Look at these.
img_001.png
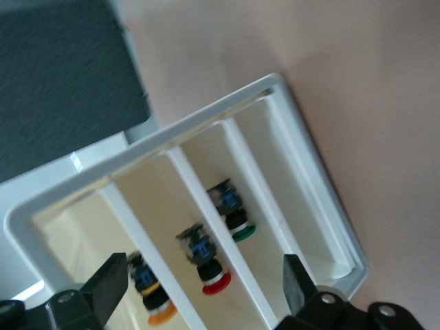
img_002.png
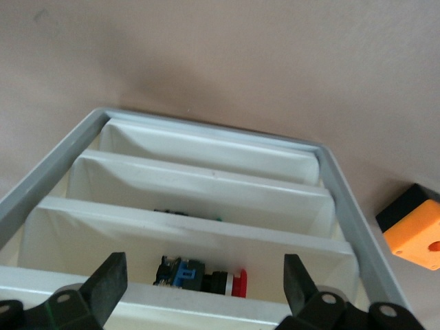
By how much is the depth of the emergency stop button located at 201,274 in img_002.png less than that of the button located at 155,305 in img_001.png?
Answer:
0.051 meters
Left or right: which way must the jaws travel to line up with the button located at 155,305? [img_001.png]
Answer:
Left
